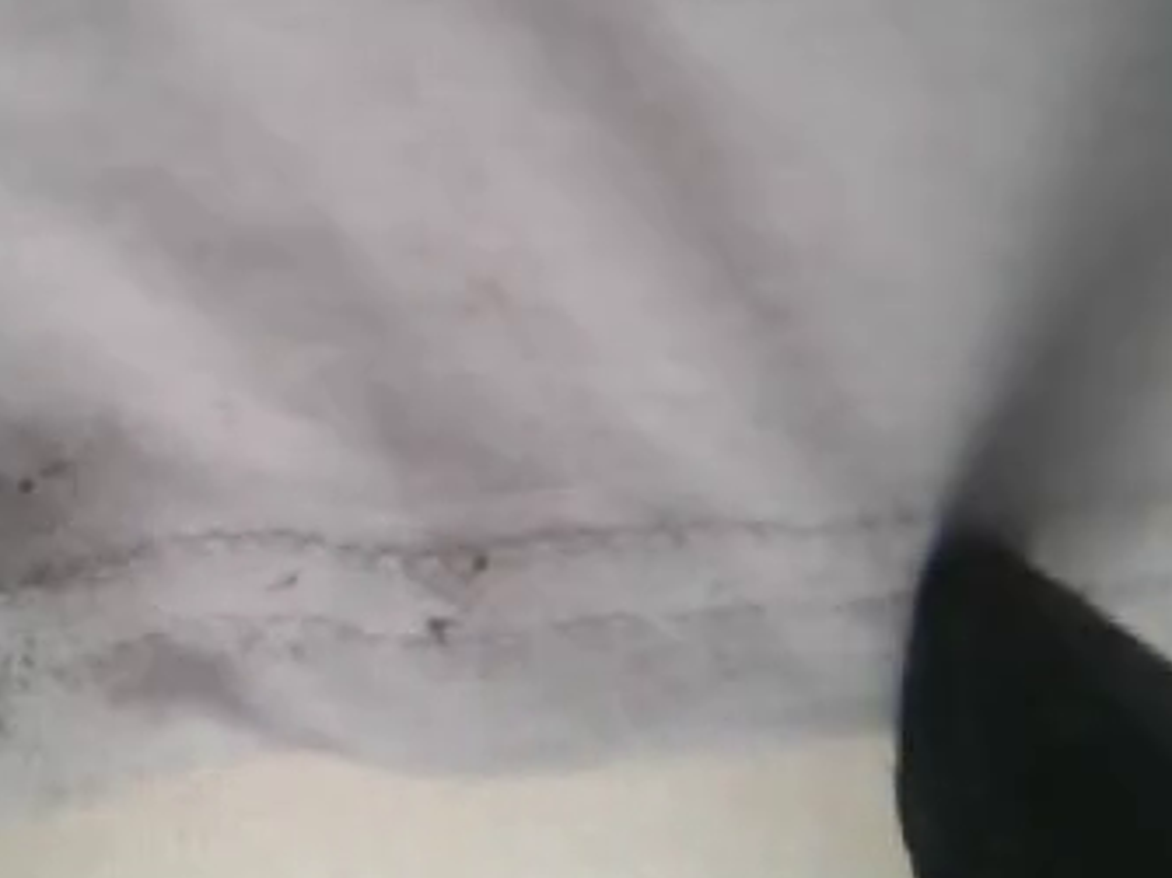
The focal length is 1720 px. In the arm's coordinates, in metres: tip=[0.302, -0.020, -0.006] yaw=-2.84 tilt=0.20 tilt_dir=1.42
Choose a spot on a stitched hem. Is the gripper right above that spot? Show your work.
Stitched hem: pixel (355, 550)
Where the gripper would land: (342, 617)
Gap right in the image ≈ 0.001 m
Gap up in the image ≈ 0.005 m
Image right, in the arm's axes = (cos(yaw), sin(yaw)) = (cos(-2.84), sin(-2.84)) = (-0.955, -0.297)
Image up, in the arm's axes = (-sin(yaw), cos(yaw)) = (0.297, -0.955)
Move = gap right · image right + gap up · image up = 0.001 · (-0.955, -0.297) + 0.005 · (0.297, -0.955) = (0.001, -0.005) m
Target = tip + move = (0.302, -0.020) + (0.001, -0.005) = (0.303, -0.025) m
Length of the move = √(0.001² + (-0.005)²) = 0.005 m
Lined up (within 0.02 m)? 0.005 < 0.02, so yes
